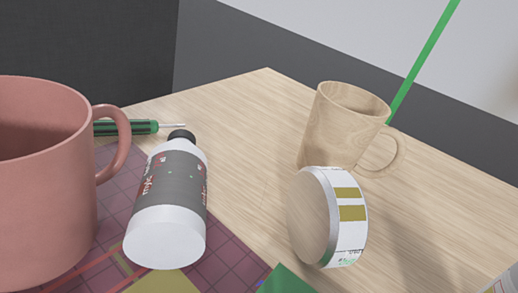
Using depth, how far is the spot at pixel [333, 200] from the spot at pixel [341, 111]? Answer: around 11.6 cm
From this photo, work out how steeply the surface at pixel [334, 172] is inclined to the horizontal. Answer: around 15°
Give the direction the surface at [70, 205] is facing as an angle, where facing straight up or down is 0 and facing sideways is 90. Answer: around 88°
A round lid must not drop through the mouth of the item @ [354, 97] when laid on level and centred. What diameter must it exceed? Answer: around 8.0 cm
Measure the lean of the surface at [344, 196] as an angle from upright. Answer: around 70°
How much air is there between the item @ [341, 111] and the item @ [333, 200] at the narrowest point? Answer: around 5.1 cm
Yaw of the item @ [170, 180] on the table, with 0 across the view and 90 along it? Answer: around 83°
